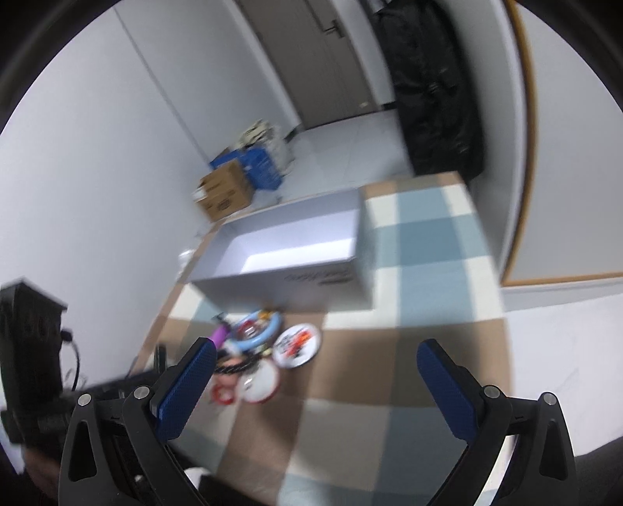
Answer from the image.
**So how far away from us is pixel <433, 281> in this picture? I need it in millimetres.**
Somewhere near 187 mm.

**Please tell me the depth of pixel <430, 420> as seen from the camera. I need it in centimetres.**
Its depth is about 12.0 cm.

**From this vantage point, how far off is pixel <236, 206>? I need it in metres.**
Estimated at 1.156 m.

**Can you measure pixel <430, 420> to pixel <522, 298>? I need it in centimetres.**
About 54.0 cm, straight-line.

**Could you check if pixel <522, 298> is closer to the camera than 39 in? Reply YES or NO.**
YES.

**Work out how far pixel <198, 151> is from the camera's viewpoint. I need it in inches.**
Somewhere near 46.6 in.

